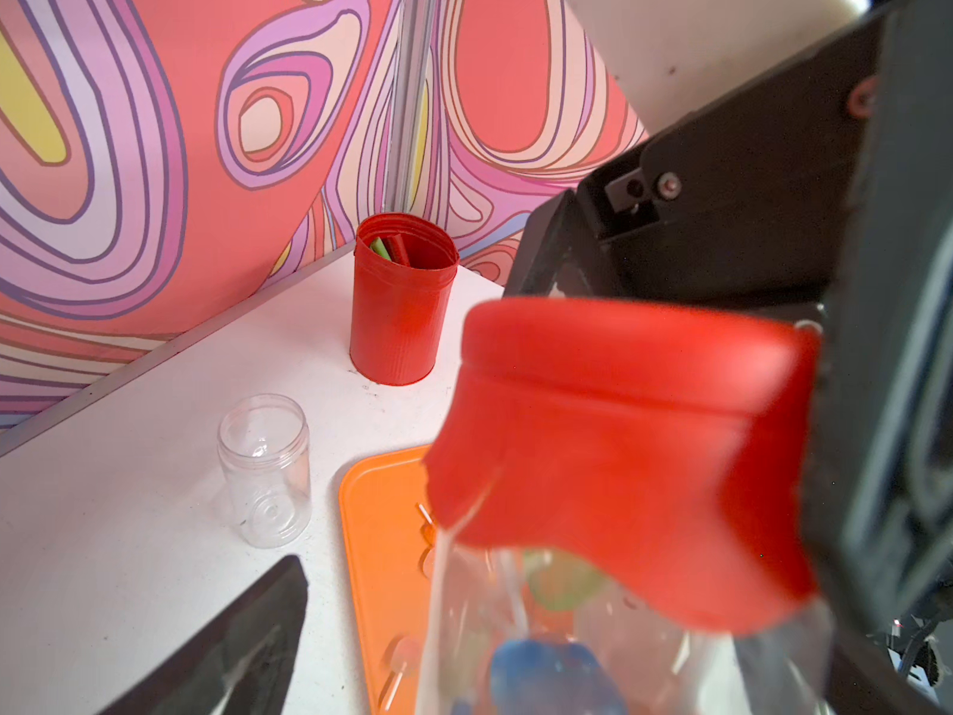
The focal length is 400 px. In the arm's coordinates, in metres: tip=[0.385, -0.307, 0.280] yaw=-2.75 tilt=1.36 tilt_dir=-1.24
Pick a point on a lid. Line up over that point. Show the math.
Lid: at (625, 457)
Going straight down, the gripper lands at: (499, 577)
Offset right in the image ≈ -0.003 m
Offset up in the image ≈ -0.014 m (as if seen from straight overhead; perspective puts the point's pixel above the landing spot)
Image right, in the arm's axes = (cos(yaw), sin(yaw)) = (cos(-2.75), sin(-2.75)) = (-0.924, -0.382)
Image up, in the arm's axes = (-sin(yaw), cos(yaw)) = (0.382, -0.924)
Move = offset right × image right + offset up × image up = -0.003 × (-0.924, -0.382) + (-0.014) × (0.382, -0.924) = (-0.003, 0.014) m
Goal = tip + move = (0.385, -0.307) + (-0.003, 0.014) = (0.382, -0.293) m
Length of the move = √((-0.003)² + 0.014²) = 0.014 m
Lined up already (within 0.02 m)? 0.014 < 0.02, so yes
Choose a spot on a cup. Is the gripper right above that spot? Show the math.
Cup: at (401, 308)
Going straight down, the gripper lands at: (499, 577)
Offset right in the image ≈ -0.059 m
Offset up in the image ≈ 0.295 m
Image right, in the arm's axes = (cos(yaw), sin(yaw)) = (cos(-2.75), sin(-2.75)) = (-0.924, -0.382)
Image up, in the arm's axes = (-sin(yaw), cos(yaw)) = (0.382, -0.924)
Move = offset right × image right + offset up × image up = -0.059 × (-0.924, -0.382) + 0.295 × (0.382, -0.924) = (0.167, -0.250) m
Goal = tip + move = (0.385, -0.307) + (0.167, -0.250) = (0.552, -0.557) m
Length of the move = √(0.167² + (-0.250)²) = 0.301 m
Lined up (within 0.02 m)? 0.301 ≥ 0.02, so no
